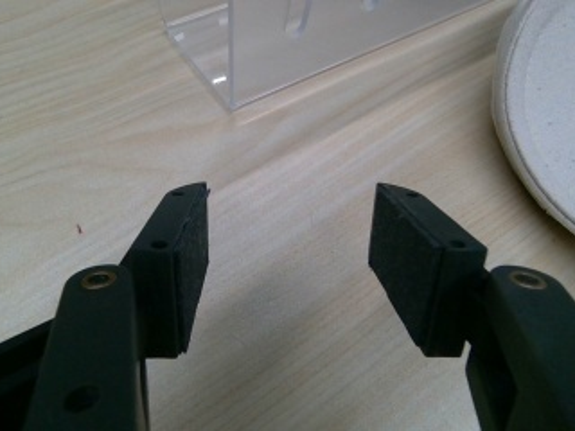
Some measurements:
- How far off is the point at (284, 390) from whoever took this picture?
- It's about 11.5 cm away.
- Estimate the distance between the camera and the point at (173, 219).
- The point at (173, 219) sits about 8.2 cm away.
- Can you tell how far the point at (317, 297) is from the camera?
- 13.1 cm or so.
- Give the depth of the point at (419, 191) relative to the camera.
- Around 15.8 cm.
- Q: distance between the point at (130, 72) and the point at (525, 56)?
- ~16.7 cm
- Depth of the point at (130, 72) from the viewer?
- Estimated at 17.2 cm.
- Need depth of the point at (525, 56) from the camera.
- Close to 16.1 cm.
- What's the camera's distance to the point at (538, 166)?
- 15.2 cm.
